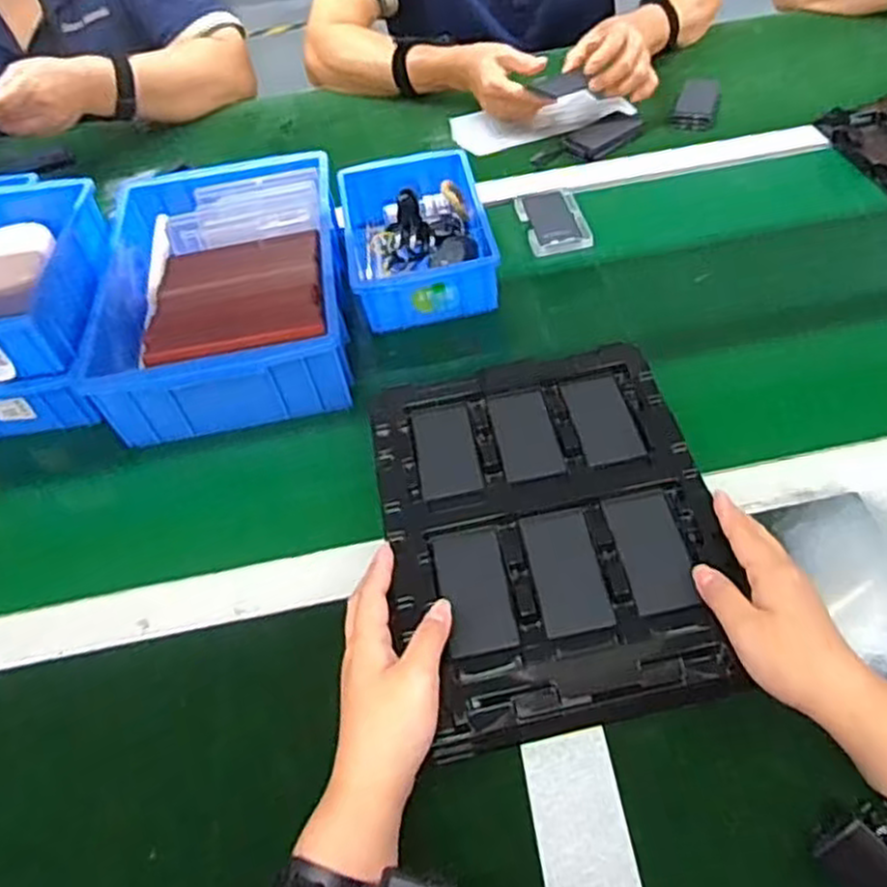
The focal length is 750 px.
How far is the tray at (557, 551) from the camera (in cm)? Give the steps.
Endpoints: (501, 364), (589, 727)
Real size ≈ 25.7 cm
Apparent size = √((589 - 501)² + (727 - 364)²) = 374 px
Distance from the camera = focal length · real size / apparent size = 750 · 25.7 / 374 = 51.5 cm
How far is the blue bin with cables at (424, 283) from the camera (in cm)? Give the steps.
Endpoints: (400, 157), (434, 324)
Real size ≈ 16.8 cm
Apparent size = √((434 - 400)² + (324 - 157)²) = 170 px
Distance from the camera = focal length · real size / apparent size = 750 · 16.8 / 170 = 74.1 cm
